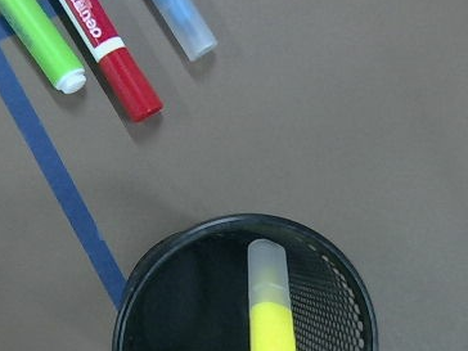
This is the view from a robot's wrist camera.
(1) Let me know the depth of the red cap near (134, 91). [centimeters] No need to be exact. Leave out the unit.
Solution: 27
